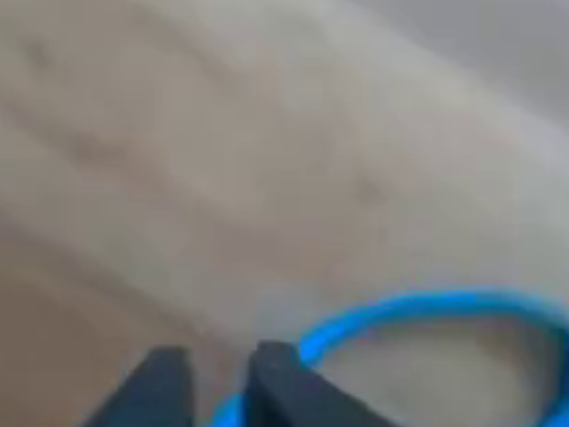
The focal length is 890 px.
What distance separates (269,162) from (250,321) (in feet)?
0.083

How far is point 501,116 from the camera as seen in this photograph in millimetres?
158

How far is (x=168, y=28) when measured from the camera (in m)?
0.141

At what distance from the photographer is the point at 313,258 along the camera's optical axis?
0.144 m

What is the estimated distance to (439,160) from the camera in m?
0.153

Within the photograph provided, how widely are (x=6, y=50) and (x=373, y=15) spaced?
0.061 metres

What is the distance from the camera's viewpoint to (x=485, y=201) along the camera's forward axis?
0.155m

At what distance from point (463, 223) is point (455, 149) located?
1.2 centimetres

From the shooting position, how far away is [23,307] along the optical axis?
0.129m

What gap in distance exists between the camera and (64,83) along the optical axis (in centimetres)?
13.4

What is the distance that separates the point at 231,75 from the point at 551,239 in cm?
6.1

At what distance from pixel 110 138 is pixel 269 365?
55mm

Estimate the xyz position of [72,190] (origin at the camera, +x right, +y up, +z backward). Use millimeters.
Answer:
(-33, 4, -133)

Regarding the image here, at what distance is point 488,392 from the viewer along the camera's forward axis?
0.498 ft

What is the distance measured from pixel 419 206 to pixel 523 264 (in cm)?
2.1

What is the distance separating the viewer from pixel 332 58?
0.489 ft

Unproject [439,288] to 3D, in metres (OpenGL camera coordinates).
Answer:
(0.024, -0.012, -0.151)

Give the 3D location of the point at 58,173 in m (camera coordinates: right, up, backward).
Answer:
(-0.035, 0.006, -0.133)
